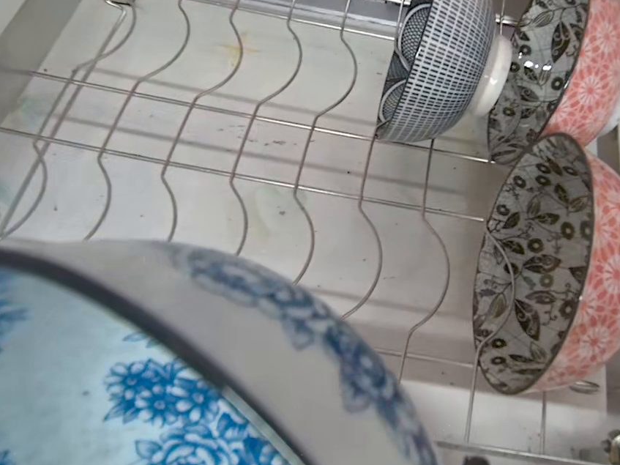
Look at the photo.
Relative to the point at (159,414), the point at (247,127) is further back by 245 millimeters.
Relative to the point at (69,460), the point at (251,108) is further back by 250 millimeters.
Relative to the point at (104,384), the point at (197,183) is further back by 233 millimeters.
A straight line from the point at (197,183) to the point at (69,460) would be 242 millimeters long.
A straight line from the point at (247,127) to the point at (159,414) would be 268 millimeters long.
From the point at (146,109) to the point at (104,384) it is 296 millimeters.
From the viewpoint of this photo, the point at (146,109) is 390 millimeters away.
